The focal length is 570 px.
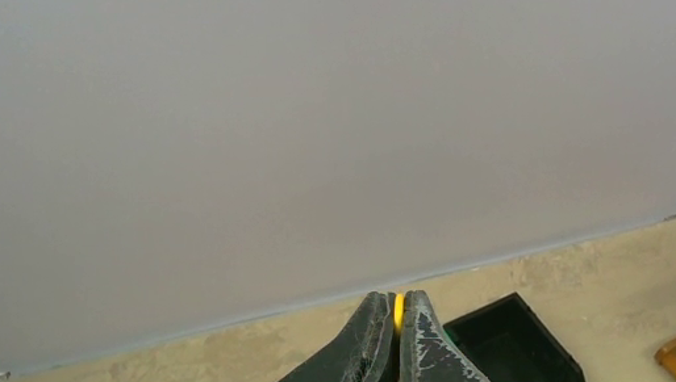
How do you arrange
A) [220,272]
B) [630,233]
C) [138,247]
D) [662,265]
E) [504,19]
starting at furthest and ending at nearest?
[630,233]
[662,265]
[220,272]
[138,247]
[504,19]

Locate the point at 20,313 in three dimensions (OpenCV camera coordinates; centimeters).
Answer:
(-39.4, 15.5, 77.6)

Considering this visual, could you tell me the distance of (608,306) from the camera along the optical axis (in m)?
0.815

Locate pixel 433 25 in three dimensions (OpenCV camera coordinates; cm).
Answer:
(10.7, -18.3, 62.2)

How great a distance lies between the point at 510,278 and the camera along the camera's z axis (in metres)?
0.874

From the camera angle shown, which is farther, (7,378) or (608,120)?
(7,378)

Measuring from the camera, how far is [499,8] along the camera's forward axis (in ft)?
2.043

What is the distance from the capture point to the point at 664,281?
0.837 metres

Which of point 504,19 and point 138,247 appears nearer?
point 504,19

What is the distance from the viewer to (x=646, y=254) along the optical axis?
886 mm

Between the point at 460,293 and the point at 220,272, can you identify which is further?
the point at 460,293

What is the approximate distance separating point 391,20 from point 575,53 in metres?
0.252

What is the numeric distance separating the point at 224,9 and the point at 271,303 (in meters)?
0.452

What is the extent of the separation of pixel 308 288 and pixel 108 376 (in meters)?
0.291

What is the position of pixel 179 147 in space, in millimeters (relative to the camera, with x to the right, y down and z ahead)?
(-171, -48, 663)

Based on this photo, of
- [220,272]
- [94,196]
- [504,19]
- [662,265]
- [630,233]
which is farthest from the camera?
[630,233]

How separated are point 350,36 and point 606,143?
1.437 ft

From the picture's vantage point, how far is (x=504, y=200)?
829 millimetres

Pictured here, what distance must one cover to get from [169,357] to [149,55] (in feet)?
1.451

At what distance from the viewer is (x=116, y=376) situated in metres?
0.820

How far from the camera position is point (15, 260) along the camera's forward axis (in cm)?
72.2

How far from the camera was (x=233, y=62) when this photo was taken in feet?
1.995

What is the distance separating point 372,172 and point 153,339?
40.7 centimetres
